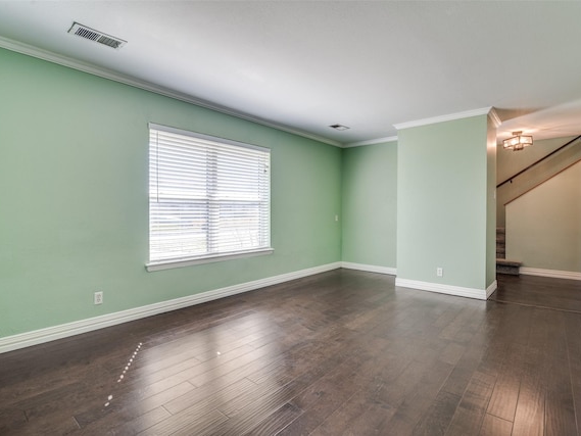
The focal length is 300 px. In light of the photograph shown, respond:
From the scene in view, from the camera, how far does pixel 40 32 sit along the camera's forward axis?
2469 millimetres

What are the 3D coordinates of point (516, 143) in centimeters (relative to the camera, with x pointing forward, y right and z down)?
(509, 382, -126)

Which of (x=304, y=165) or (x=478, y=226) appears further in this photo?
(x=304, y=165)

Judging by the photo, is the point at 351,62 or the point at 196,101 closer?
the point at 351,62

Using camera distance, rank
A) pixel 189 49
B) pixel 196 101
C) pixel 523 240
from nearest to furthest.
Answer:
pixel 189 49 < pixel 196 101 < pixel 523 240

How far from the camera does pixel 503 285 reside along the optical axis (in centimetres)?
509

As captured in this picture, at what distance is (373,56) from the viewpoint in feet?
9.12

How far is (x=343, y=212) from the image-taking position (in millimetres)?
6595

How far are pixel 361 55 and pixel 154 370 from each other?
10.5 feet

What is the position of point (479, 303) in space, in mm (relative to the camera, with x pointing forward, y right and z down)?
(4058, 2551, 1157)

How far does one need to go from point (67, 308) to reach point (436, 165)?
5026 millimetres

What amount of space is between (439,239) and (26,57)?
5348mm

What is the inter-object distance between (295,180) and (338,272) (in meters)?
2.11

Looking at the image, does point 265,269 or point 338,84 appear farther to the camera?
point 265,269

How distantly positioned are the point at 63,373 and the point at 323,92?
370 cm

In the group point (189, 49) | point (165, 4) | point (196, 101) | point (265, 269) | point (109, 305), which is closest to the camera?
point (165, 4)

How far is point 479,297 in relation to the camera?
4.24m

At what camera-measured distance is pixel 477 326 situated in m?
3.27

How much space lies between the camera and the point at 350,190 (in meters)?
6.48

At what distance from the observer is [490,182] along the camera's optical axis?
4.43 meters

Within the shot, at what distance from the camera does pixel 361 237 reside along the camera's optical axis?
6314mm

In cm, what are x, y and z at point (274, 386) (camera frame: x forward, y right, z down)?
(212, -11, 119)

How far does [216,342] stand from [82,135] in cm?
245
